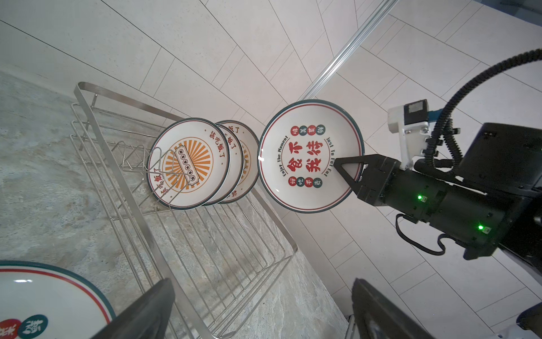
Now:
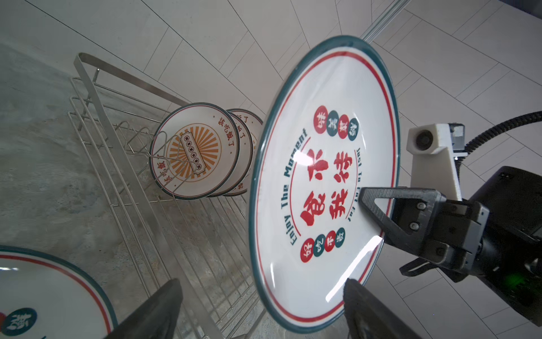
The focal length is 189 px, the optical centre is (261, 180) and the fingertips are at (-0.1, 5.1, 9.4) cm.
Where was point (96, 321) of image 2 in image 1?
[100, 325]
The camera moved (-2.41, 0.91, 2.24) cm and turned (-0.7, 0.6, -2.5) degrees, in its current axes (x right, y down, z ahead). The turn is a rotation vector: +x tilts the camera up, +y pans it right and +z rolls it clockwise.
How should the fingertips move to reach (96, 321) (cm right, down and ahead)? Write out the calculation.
Match in image 1: (100, 325)
Lens distortion: small
Without the rotation = (100, 325) rotated by (0.7, -0.6, 2.5) degrees = (92, 315)
Disparity in y = 315 - 321 = -6 px, too small to triangulate
Depth by eye ~ 17.4 cm
Right of the camera ~ -15.2 cm
Down from the camera ~ 12.1 cm
Offset = (right, down, depth) - fingertips = (-15.2, 12.1, 17.4) - (-0.1, 5.1, 9.4) = (-15.1, 7.0, 8.0) cm
Between the fingers? no
